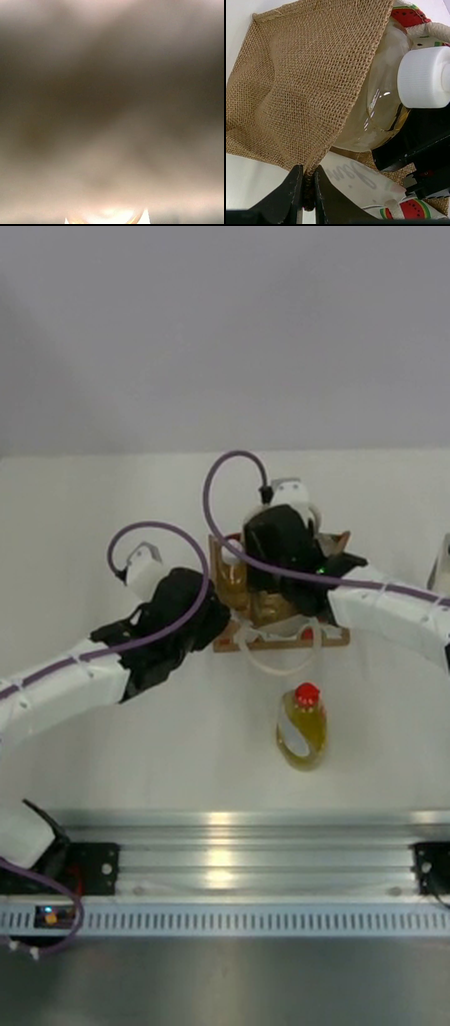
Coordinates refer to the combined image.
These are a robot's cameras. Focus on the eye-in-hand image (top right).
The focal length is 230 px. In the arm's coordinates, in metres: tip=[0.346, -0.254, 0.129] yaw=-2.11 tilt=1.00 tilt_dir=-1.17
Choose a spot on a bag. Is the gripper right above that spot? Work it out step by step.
Bag: pixel (302, 87)
Going straight down, the gripper lands at: (274, 162)
Error right in the image ≈ -0.001 m
Error up in the image ≈ 0.052 m
Image right, in the arm's axes = (cos(yaw), sin(yaw)) = (cos(-2.11), sin(-2.11)) = (-0.513, -0.858)
Image up, in the arm's axes = (-sin(yaw), cos(yaw)) = (0.858, -0.513)
Move = error right * image right + error up * image up = -0.001 * (-0.513, -0.858) + 0.052 * (0.858, -0.513) = (0.045, -0.026) m
New position = tip + move = (0.346, -0.254) + (0.045, -0.026) = (0.391, -0.280) m
Distance to move = sqrt(0.045^2 + (-0.026)^2) = 0.052 m
Lined up (within 0.02 m)? 0.052 >= 0.02, so no
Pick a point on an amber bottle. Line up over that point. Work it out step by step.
Amber bottle: pixel (392, 99)
Going straight down, the gripper lands at: (274, 162)
Error right in the image ≈ 0.025 m
Error up in the image ≈ 0.044 m
Image right, in the arm's axes = (cos(yaw), sin(yaw)) = (cos(-2.11), sin(-2.11)) = (-0.513, -0.858)
Image up, in the arm's axes = (-sin(yaw), cos(yaw)) = (0.858, -0.513)
Move = error right * image right + error up * image up = 0.025 * (-0.513, -0.858) + 0.044 * (0.858, -0.513) = (0.025, -0.044) m
New position = tip + move = (0.346, -0.254) + (0.025, -0.044) = (0.371, -0.298) m
Distance to move = sqrt(0.025^2 + (-0.044)^2) = 0.051 m
Lined up before the move (within 0.02 m)? 0.051 >= 0.02, so no
